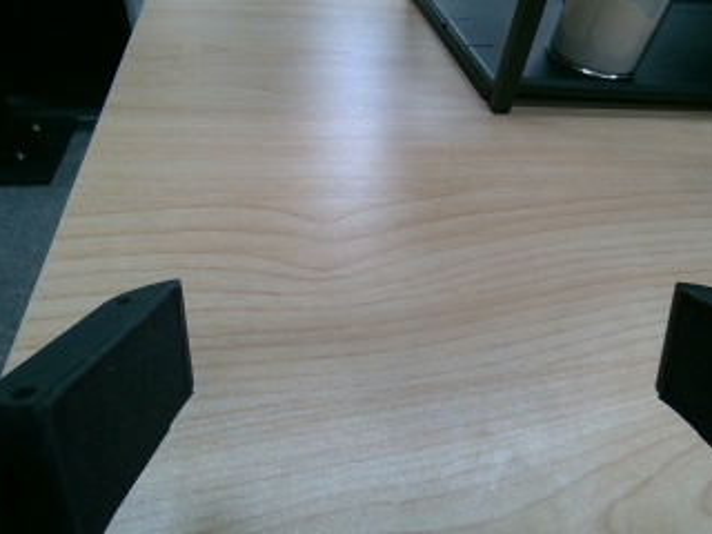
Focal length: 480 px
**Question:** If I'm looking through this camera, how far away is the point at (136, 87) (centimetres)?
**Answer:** About 24.6 cm from the camera.

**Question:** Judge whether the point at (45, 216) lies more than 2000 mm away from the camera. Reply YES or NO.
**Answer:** NO

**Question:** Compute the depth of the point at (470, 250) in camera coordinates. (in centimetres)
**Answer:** The depth is 18.1 cm.

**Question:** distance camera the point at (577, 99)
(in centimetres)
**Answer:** Approximately 27.7 cm.

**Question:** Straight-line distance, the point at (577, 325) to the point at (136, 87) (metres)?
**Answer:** My estimate is 0.231 m.

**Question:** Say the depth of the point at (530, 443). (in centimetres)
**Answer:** I'd say 12.8 cm.

